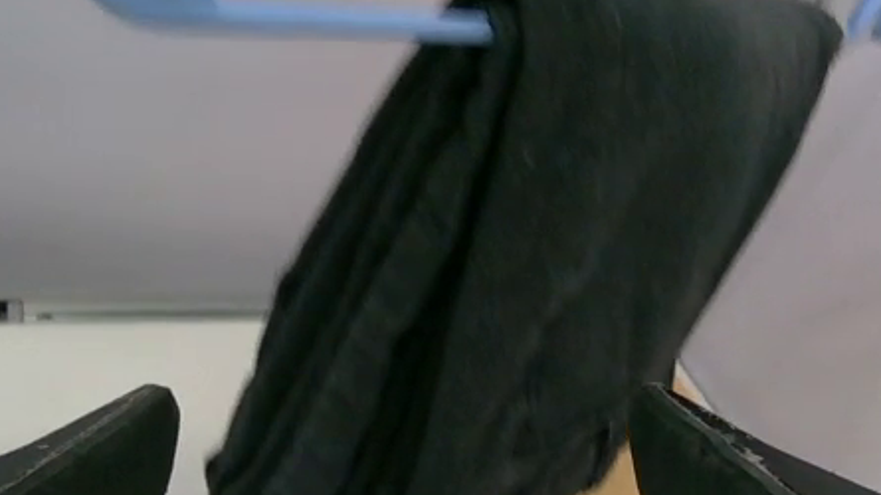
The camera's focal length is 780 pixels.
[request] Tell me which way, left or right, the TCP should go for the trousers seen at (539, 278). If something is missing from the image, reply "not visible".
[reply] Right
